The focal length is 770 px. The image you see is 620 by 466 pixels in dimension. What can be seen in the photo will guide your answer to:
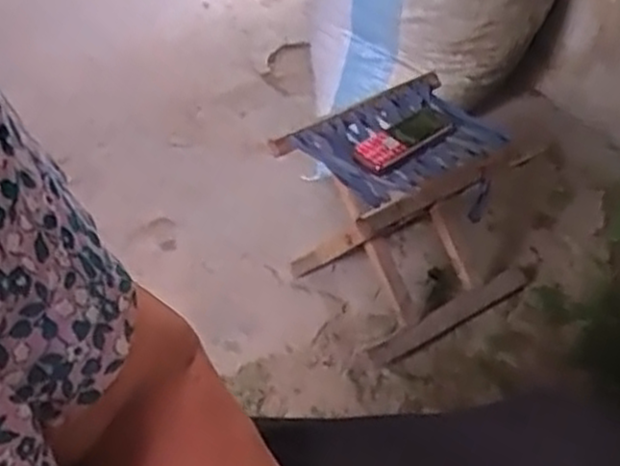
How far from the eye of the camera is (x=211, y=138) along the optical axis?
4.811 ft

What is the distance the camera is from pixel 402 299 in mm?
982

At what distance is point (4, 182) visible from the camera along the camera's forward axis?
259 mm

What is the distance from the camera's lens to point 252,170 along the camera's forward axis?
1371 mm

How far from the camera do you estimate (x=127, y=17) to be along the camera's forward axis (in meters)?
2.044

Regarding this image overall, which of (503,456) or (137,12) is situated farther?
(137,12)

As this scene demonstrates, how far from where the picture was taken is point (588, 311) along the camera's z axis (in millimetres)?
1004

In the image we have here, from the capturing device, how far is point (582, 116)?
1328mm

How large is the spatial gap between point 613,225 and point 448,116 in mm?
332

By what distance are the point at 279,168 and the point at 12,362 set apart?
3.578ft

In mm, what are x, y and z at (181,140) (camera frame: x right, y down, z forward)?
(-248, -178, 1473)

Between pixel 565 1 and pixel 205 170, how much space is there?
67.8 centimetres

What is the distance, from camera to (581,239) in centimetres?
110.0

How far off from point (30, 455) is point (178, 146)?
1.211 meters

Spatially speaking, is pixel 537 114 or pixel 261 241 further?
pixel 537 114

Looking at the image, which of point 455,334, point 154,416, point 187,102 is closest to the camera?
point 154,416

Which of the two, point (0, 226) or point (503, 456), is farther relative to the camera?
point (503, 456)

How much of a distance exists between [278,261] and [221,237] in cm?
13.9

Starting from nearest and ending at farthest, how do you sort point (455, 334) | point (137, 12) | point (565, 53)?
1. point (455, 334)
2. point (565, 53)
3. point (137, 12)

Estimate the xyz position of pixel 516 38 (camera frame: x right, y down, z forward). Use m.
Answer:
(0.326, -0.307, 1.211)

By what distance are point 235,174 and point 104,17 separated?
945 mm

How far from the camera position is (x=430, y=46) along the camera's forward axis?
116.3 centimetres

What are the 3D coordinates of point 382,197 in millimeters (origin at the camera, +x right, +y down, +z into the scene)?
(80, -39, 855)
